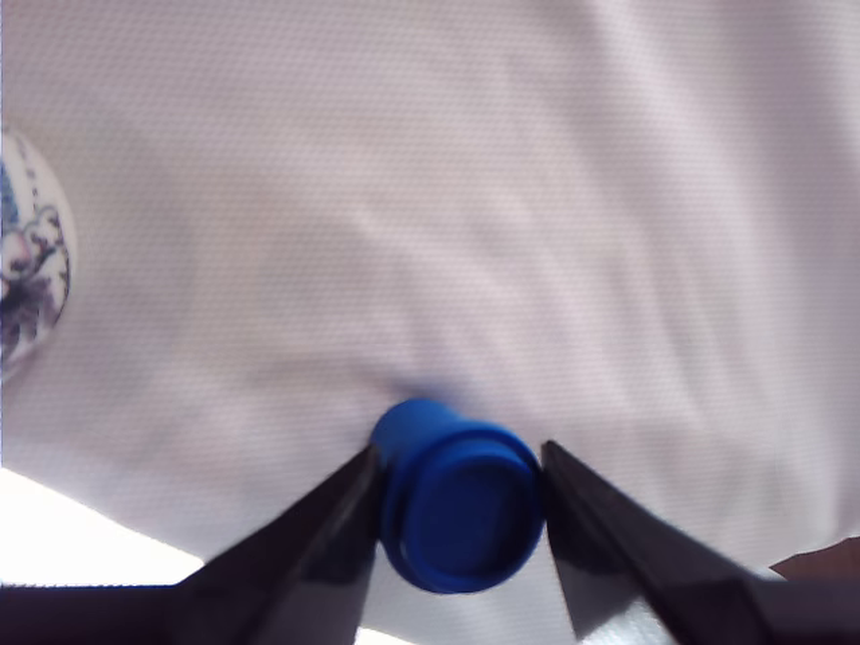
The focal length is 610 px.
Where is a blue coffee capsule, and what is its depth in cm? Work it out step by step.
Location: (457, 518)
Edges: (380, 502), (541, 487)
Span in the image = √((541 - 380)² + (502 - 487)²) = 162 px
Physical span ≈ 3.2 cm
Distance from the camera = focal length × physical span / span in the image = 610 × 3.2 / 162 = 12.0 cm
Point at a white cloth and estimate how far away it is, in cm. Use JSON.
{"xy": [538, 203], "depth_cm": 16.4}
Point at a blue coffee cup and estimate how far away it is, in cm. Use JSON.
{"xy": [24, 262], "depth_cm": 10.7}
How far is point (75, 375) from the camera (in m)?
0.142
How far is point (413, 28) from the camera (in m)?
0.150
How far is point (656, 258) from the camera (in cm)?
17.5
